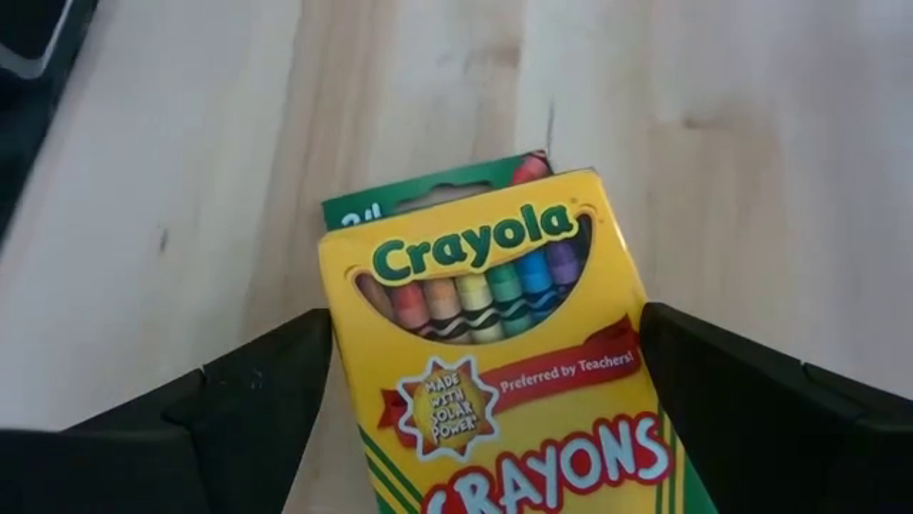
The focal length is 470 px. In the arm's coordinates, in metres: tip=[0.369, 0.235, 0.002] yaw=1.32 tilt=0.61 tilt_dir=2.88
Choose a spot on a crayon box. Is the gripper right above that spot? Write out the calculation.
Crayon box: pixel (491, 356)
Where the gripper would land: (499, 333)
Error right in the picture ~ -0.003 m
Error up in the picture ~ -0.005 m
Picture right, in the arm's axes = (cos(yaw), sin(yaw)) = (cos(1.32), sin(1.32)) = (0.248, 0.969)
Picture up, in the arm's axes = (-sin(yaw), cos(yaw)) = (-0.969, 0.248)
Move = error right * picture right + error up * picture up = -0.003 * (0.248, 0.969) + (-0.005) * (-0.969, 0.248) = (0.004, -0.004) m
Goal = tip + move = (0.369, 0.235) + (0.004, -0.004) = (0.373, 0.231) m
Distance to move = sqrt(0.004**2 + (-0.004)**2) = 0.006 m
Lined up (within 0.02 m)? 0.006 < 0.02, so yes
